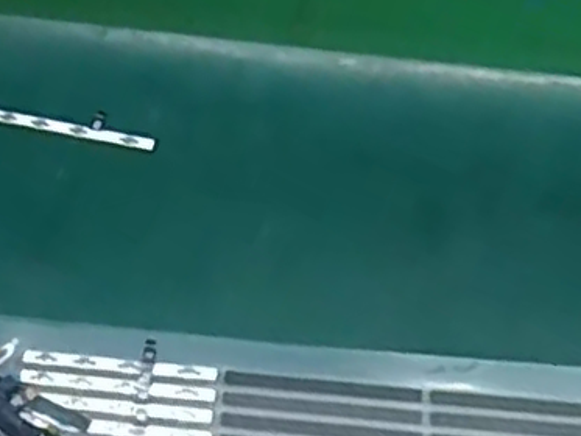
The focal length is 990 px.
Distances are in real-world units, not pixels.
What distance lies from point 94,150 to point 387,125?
0.10 meters

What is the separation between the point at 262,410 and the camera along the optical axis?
0.30 meters

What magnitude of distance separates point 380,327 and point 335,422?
0.114 ft

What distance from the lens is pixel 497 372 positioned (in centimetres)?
31.0

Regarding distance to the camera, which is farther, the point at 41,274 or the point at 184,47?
the point at 184,47

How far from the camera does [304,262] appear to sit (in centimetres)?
32.9

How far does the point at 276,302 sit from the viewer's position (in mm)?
321

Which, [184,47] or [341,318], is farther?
[184,47]

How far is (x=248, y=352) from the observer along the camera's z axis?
312 millimetres

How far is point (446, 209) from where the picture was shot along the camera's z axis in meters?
0.34

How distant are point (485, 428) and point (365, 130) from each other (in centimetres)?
10.9

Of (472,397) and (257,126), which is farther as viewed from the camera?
(257,126)

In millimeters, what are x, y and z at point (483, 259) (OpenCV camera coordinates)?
(63, 13, 332)

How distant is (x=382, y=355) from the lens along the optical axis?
0.31m

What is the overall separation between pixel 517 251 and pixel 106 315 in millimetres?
136

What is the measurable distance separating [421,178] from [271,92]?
60mm

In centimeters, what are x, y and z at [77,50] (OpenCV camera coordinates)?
(-7.7, -6.1, 34.9)

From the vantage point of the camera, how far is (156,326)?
312 mm

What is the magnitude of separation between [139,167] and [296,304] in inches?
2.84

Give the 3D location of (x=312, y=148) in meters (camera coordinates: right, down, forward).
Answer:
(0.007, -0.024, 0.345)

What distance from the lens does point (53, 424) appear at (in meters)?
0.29
